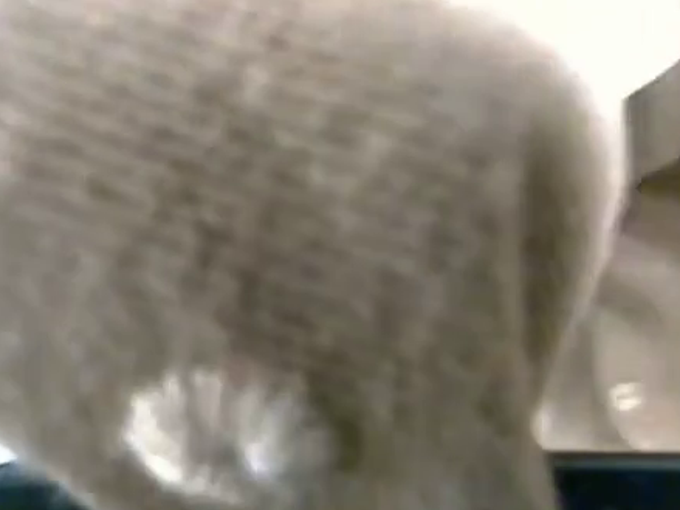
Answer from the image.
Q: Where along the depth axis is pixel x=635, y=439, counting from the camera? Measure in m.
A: about 0.180 metres
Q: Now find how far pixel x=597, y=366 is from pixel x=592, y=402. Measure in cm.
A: about 1.4 centimetres
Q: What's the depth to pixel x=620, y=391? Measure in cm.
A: about 18.3 centimetres
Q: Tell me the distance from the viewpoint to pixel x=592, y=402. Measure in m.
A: about 0.187 metres
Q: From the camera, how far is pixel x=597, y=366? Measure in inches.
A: about 7.3 inches
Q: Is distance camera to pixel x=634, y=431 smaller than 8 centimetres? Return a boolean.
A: false
